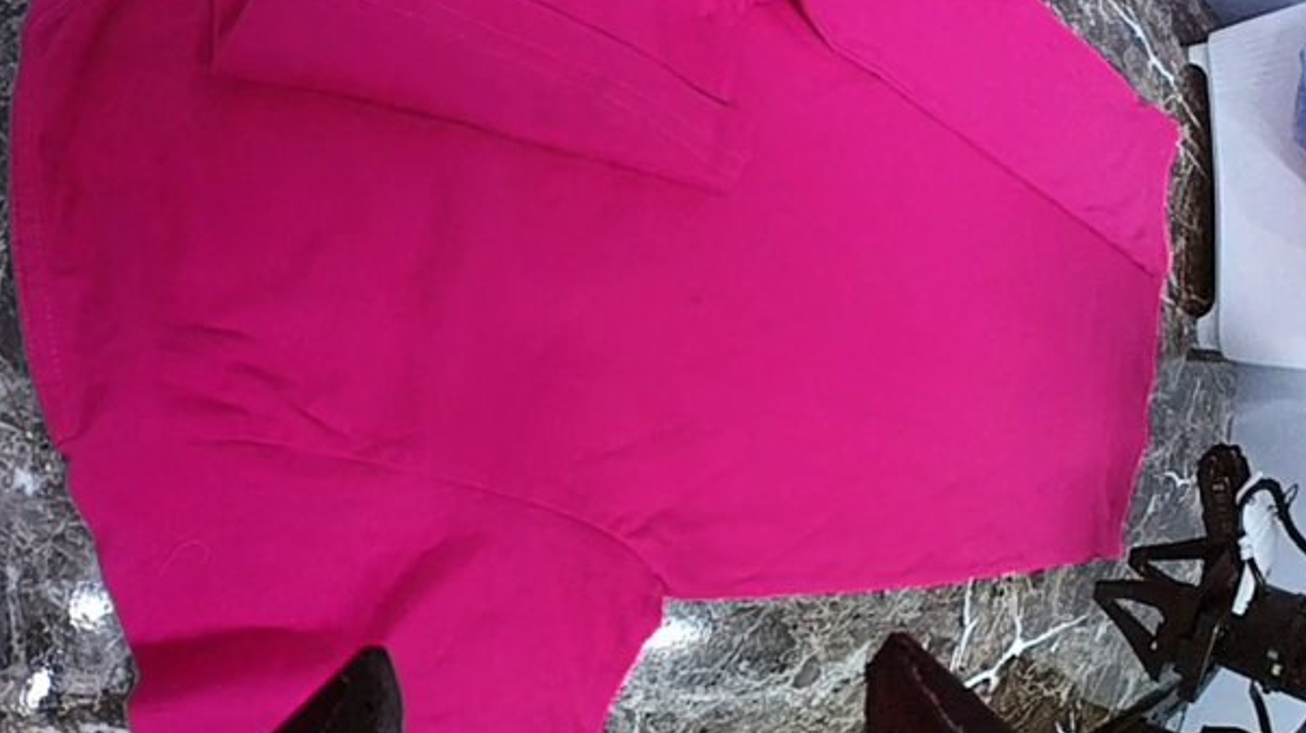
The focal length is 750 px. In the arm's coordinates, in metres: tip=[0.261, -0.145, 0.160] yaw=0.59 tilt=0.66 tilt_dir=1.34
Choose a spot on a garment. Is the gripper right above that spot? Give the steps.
Garment: pixel (567, 215)
Going straight down, the gripper lands at: (404, 474)
Offset right in the image: about 0.057 m
Offset up in the image: about 0.081 m
Image right, in the arm's axes = (cos(yaw), sin(yaw)) = (cos(0.59), sin(0.59)) = (0.831, 0.556)
Image up, in the arm's axes = (-sin(yaw), cos(yaw)) = (-0.556, 0.831)
Move = offset right * image right + offset up * image up = 0.057 * (0.831, 0.556) + 0.081 * (-0.556, 0.831) = (0.002, 0.099) m
Goal = tip + move = (0.261, -0.145) + (0.002, 0.099) = (0.263, -0.046) m
Distance to move = sqrt(0.002^2 + 0.099^2) = 0.099 m
Lined up (within 0.02 m)? 0.099 >= 0.02, so no
